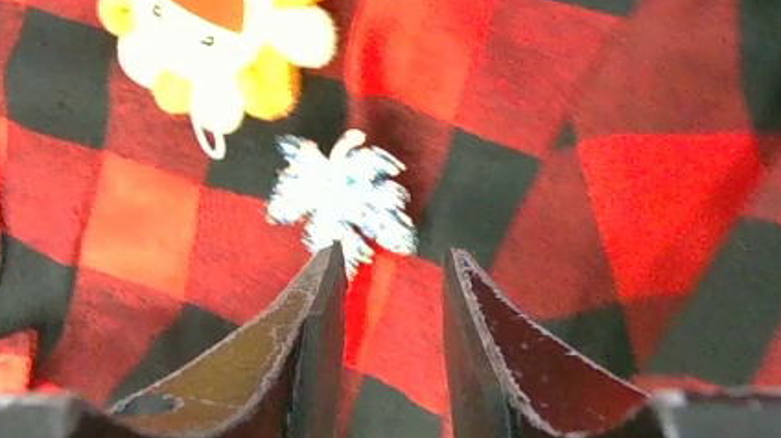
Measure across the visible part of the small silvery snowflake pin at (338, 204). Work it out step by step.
True span ≈ 3.9 cm
Edge pixels: (267, 212), (408, 197)
Span in pixels = sqrt((408 - 267)^2 + (212 - 197)^2) = 142 px
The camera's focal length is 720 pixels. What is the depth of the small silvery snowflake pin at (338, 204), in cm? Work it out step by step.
Distance = focal length * true span / span in pixels = 720 * 3.9 / 142 = 19.8 cm
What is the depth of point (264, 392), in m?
0.077
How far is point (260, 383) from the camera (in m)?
0.081
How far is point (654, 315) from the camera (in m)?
0.169
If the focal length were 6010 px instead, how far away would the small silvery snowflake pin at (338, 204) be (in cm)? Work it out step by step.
Distance = focal length * true span / span in pixels = 6010 * 3.9 / 142 = 165.1 cm
